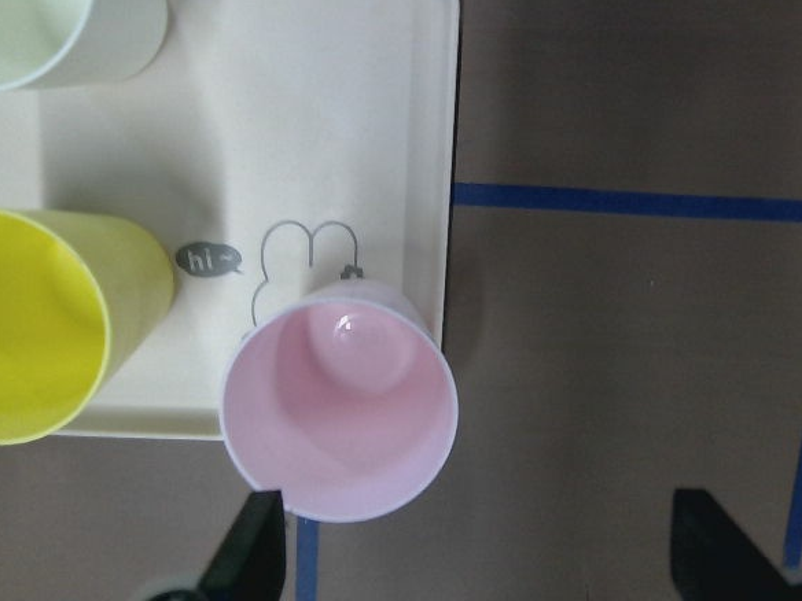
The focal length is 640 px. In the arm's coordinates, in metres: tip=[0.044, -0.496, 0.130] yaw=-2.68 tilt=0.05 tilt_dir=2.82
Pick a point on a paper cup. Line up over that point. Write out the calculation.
Paper cup: pixel (51, 323)
Going straight down, the gripper lands at: (453, 358)
Gap right in the picture ≈ -0.168 m
Gap up in the picture ≈ 0.026 m
Picture right, in the arm's axes = (cos(yaw), sin(yaw)) = (cos(-2.68), sin(-2.68)) = (-0.895, -0.445)
Picture up, in the arm's axes = (-sin(yaw), cos(yaw)) = (0.445, -0.895)
Move = gap right × picture right + gap up × picture up = -0.168 × (-0.895, -0.445) + 0.026 × (0.445, -0.895) = (0.162, 0.051) m
Target = tip + move = (0.044, -0.496) + (0.162, 0.051) = (0.206, -0.445) m
Length of the move = √(0.162² + 0.051²) = 0.170 m
Lined up before the move (within 0.02 m)? 0.170 ≥ 0.02, so no
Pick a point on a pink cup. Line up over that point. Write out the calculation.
Pink cup: pixel (341, 402)
Going straight down, the gripper lands at: (453, 358)
Gap right in the picture ≈ -0.051 m
Gap up in the picture ≈ -0.016 m
Picture right, in the arm's axes = (cos(yaw), sin(yaw)) = (cos(-2.68), sin(-2.68)) = (-0.895, -0.445)
Picture up, in the arm's axes = (-sin(yaw), cos(yaw)) = (0.445, -0.895)
Move = gap right × picture right + gap up × picture up = -0.051 × (-0.895, -0.445) + (-0.016) × (0.445, -0.895) = (0.039, 0.037) m
Target = tip + move = (0.044, -0.496) + (0.039, 0.037) = (0.083, -0.459) m
Length of the move = √(0.039² + 0.037²) = 0.054 m
Lined up before the move (within 0.02 m)? 0.054 ≥ 0.02, so no
